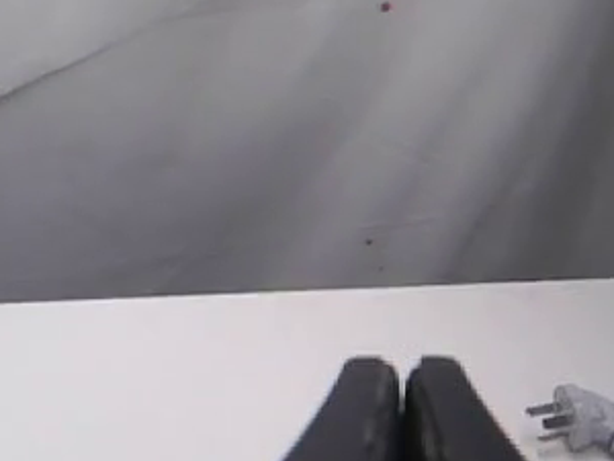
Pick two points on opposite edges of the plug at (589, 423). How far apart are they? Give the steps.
Real size: about 3.3 cm
Edge pixels: (579, 451), (600, 395)
Size in the image = sqrt((600 - 579)^2 + (451 - 395)^2) = 60 px
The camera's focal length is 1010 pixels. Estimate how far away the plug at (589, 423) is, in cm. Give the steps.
Distance = focal length * real size / size in the image = 1010 * 3.3 / 60 = 55.5 cm
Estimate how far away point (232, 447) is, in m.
0.571
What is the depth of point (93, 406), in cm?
60.6
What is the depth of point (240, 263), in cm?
102.7
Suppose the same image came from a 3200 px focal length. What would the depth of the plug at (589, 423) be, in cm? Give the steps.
Distance = focal length * real size / size in the image = 3200 * 3.3 / 60 = 176.0 cm
